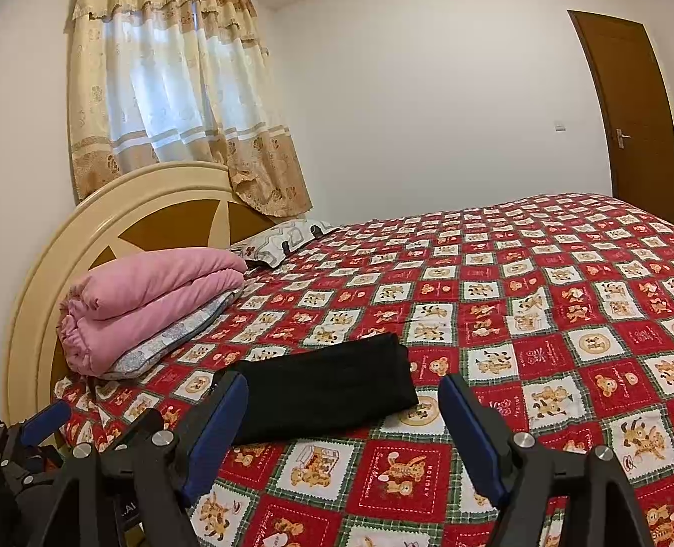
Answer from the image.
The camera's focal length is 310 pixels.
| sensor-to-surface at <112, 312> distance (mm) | 535 |
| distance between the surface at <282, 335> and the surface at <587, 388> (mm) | 532 |
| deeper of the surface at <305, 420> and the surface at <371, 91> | surface at <371, 91> |
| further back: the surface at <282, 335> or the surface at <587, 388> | surface at <282, 335> |
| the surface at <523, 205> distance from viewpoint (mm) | 1259 |
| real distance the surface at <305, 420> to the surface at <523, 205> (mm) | 1409 |
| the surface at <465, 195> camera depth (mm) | 2072 |
